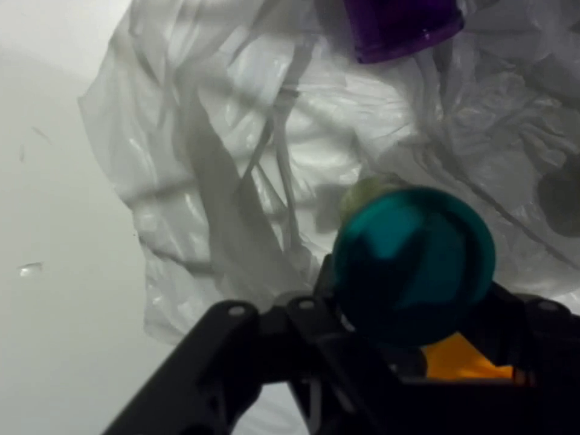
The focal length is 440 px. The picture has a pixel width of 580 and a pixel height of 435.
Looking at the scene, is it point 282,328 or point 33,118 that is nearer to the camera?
point 282,328

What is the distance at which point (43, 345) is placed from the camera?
0.297 metres

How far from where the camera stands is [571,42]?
0.625ft

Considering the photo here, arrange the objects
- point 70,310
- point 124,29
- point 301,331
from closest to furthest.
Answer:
1. point 301,331
2. point 124,29
3. point 70,310

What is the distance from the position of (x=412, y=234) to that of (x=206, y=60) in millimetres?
97

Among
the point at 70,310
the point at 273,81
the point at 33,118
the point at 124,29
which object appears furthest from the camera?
the point at 70,310

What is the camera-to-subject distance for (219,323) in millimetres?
114

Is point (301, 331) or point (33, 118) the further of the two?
point (33, 118)

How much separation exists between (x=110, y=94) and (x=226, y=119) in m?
0.045

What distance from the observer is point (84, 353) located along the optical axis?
29.9cm

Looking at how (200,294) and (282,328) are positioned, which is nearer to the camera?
(282,328)

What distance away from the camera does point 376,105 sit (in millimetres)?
213

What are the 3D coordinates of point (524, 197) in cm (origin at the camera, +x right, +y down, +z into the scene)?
(12.6, -1.1, 23.2)

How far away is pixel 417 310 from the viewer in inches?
5.52

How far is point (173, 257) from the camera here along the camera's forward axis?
6.51 inches

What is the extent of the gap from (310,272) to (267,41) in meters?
0.128

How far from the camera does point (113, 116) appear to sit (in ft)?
0.518

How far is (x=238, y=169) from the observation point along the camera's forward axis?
7.73 inches

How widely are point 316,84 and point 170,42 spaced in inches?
3.02

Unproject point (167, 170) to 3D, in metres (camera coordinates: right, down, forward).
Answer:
(-0.043, -0.017, 0.158)

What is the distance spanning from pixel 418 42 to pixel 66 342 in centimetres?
27.5

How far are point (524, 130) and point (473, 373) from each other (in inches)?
4.91

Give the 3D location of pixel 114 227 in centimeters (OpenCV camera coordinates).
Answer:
(-10.0, 0.6, 25.8)
